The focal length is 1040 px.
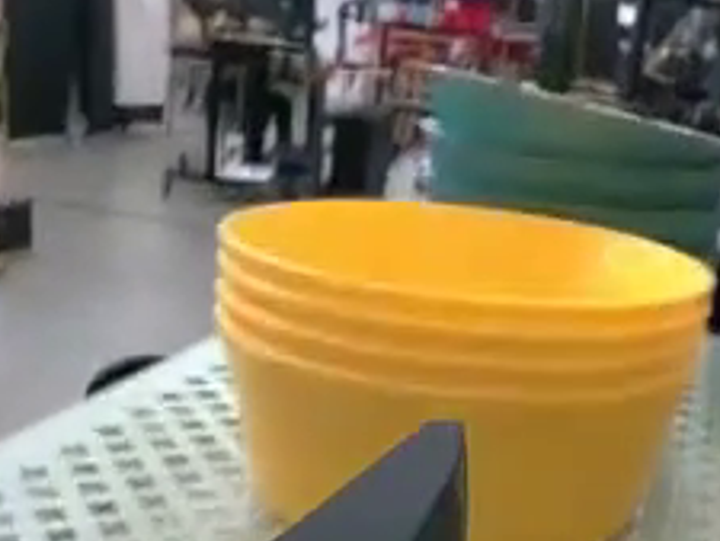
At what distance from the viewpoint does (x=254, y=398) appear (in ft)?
0.77

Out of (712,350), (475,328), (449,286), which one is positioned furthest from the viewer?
(712,350)

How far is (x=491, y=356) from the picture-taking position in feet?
0.68

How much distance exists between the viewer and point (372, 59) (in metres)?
4.97

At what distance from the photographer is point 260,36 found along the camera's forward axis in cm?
517.8

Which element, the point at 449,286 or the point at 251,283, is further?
the point at 449,286

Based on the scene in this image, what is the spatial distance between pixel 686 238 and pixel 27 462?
22.0 cm

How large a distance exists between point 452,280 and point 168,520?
10.8 cm

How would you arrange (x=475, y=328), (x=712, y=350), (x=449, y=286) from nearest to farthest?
(x=475, y=328) < (x=449, y=286) < (x=712, y=350)

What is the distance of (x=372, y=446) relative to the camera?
22.2 cm

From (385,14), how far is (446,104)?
475.7 centimetres

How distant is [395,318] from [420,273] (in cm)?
10.3

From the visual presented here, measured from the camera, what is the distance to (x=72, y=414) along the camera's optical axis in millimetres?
313

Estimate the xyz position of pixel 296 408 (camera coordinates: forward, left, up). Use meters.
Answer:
(0.226, 0.013, -0.030)

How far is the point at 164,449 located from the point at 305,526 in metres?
0.22

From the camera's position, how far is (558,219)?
33.5cm

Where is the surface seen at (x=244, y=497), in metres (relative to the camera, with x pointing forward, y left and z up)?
(0.265, 0.028, -0.057)

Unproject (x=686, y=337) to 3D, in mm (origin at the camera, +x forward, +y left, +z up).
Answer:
(228, -74, -15)

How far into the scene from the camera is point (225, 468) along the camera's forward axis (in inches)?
11.00

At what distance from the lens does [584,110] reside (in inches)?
13.03

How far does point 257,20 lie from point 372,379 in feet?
17.18

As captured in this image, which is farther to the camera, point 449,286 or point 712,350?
point 712,350
